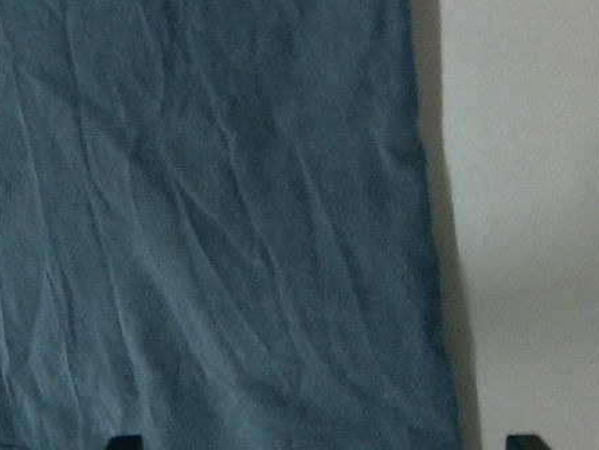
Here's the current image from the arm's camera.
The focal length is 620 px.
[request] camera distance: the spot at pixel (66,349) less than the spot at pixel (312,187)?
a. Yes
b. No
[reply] b
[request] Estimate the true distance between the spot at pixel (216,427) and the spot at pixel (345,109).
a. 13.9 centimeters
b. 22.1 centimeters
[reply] a
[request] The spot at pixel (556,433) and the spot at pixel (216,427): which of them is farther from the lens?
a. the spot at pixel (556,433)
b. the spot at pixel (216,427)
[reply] b
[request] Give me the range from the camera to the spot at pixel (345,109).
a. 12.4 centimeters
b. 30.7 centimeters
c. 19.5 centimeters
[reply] c
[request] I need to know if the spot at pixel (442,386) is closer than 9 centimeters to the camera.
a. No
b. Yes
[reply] a
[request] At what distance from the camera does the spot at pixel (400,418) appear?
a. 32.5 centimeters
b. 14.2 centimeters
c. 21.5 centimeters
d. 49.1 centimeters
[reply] c
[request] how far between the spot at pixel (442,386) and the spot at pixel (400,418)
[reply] 2.0 centimeters
